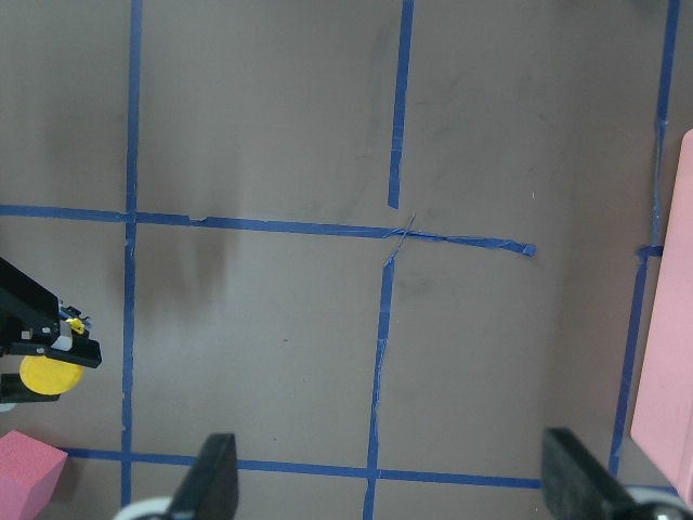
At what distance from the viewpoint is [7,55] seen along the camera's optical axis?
451 mm

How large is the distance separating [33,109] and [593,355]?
57.1 cm

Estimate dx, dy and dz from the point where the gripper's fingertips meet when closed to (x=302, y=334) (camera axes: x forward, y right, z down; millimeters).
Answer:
(320, -55, 11)

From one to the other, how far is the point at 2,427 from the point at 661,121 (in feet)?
2.268

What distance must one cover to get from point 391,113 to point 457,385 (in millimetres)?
264

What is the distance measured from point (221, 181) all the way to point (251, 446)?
259 millimetres

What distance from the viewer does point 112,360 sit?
486mm

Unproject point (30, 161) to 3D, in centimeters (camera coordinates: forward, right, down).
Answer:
(46.3, -29.3, -9.2)

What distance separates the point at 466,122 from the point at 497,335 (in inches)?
7.88

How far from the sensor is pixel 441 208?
1.523 ft

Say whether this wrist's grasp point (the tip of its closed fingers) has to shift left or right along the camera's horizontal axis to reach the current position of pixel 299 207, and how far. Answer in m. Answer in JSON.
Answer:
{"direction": "left", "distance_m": 0.057}

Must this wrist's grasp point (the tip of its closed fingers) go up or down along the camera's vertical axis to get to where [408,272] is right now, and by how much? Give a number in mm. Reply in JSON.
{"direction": "up", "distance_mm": 48}

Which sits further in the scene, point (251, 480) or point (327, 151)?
point (251, 480)

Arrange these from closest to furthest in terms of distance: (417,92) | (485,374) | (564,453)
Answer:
(564,453)
(417,92)
(485,374)

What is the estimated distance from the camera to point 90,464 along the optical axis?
50.0cm

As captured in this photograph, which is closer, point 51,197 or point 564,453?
point 564,453

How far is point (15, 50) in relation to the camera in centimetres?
45.0

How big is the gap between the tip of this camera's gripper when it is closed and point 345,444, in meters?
0.356

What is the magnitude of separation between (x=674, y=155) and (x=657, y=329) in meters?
0.160

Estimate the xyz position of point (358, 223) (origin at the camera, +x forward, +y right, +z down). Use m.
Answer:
(0.467, 0.010, -0.035)

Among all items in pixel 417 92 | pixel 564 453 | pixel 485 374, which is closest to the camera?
pixel 564 453

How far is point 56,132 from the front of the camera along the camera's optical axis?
459 mm

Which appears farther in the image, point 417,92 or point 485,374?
point 485,374

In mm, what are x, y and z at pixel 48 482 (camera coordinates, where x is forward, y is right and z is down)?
(474, -284, 209)

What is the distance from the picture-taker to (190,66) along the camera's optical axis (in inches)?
17.74

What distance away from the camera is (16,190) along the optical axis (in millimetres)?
466

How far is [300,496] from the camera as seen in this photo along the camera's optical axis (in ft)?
1.645
